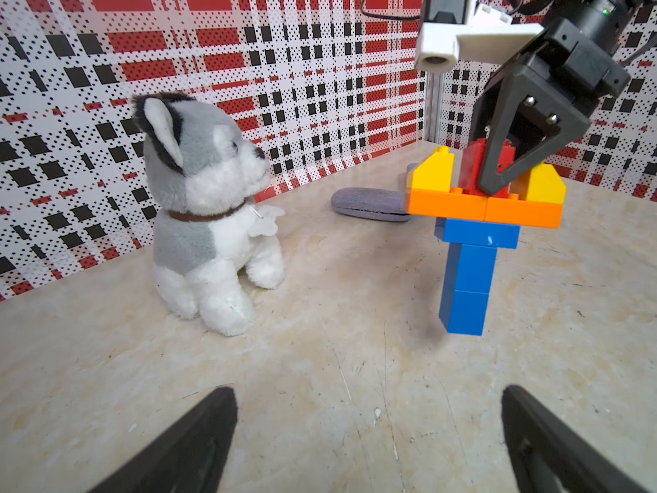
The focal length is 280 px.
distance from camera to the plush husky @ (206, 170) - 10.2 in.
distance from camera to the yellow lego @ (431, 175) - 8.8 in.
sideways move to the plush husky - Left: 5.8 in.
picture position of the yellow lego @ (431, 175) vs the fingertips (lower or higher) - Higher.
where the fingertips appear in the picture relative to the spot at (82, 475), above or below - Above.
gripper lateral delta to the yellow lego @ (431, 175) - Right: 2.1 in.
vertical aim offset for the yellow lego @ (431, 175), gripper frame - Up: 1.3 in.
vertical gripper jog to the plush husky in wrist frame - Up: 1.1 in.
